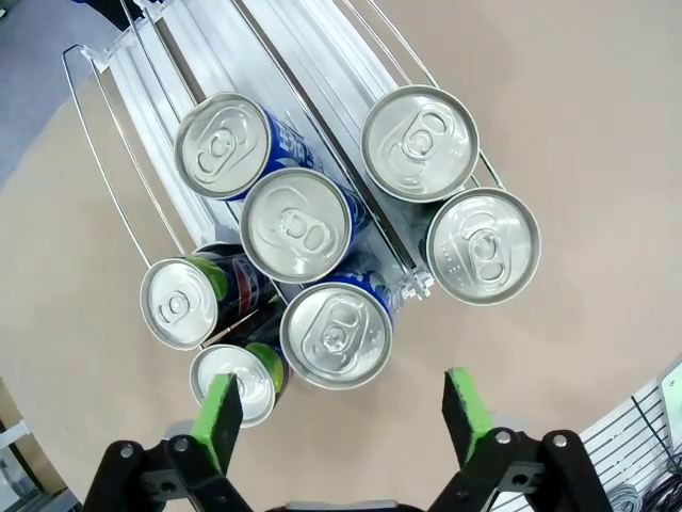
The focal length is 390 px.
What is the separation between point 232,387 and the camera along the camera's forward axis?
0.13 m

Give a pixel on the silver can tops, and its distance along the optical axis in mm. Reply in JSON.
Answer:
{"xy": [336, 335], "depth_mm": 171}

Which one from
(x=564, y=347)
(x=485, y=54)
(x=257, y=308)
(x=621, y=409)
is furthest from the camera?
(x=621, y=409)

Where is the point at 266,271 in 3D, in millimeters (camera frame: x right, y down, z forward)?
(-35, 6, 173)

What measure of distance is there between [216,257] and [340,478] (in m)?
0.26

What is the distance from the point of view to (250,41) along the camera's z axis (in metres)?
0.29

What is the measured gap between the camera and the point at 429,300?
30.7 centimetres

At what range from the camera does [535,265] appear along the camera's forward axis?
159 mm

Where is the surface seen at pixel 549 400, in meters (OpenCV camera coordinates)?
(0.191, 0.130, 0.304)

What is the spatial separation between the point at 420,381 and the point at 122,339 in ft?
0.99

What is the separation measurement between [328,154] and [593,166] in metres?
0.23

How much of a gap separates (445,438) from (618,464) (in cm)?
39.4

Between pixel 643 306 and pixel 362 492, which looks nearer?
pixel 643 306

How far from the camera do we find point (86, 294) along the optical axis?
35.2 centimetres

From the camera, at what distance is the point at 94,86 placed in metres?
0.32

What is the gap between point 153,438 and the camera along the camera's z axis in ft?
1.19

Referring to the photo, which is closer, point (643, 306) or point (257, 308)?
point (257, 308)

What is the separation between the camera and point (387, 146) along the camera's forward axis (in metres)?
0.16
